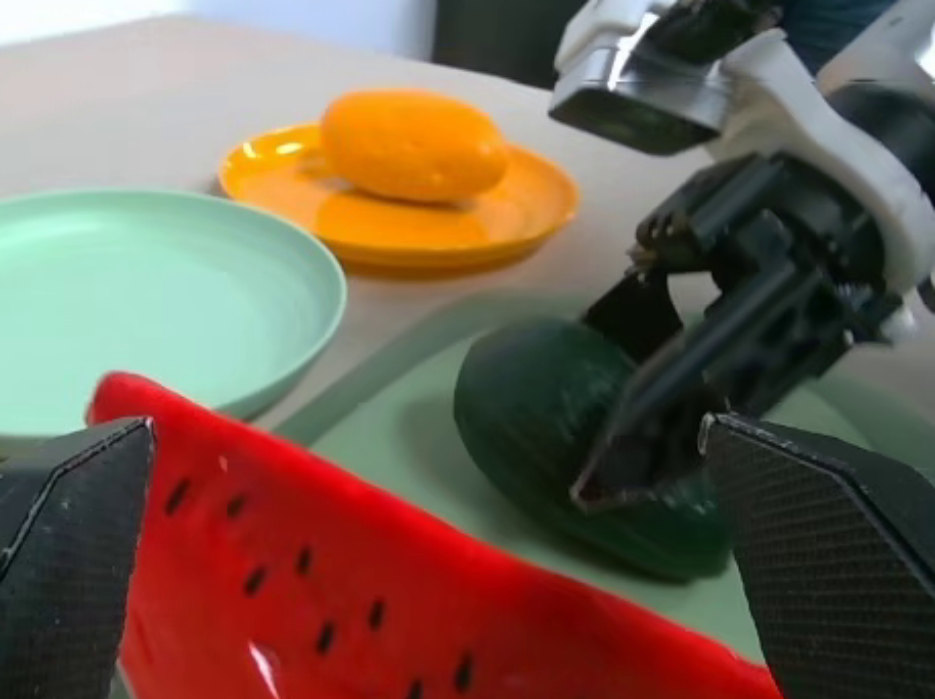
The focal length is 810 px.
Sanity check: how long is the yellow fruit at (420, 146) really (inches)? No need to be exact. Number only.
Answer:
4
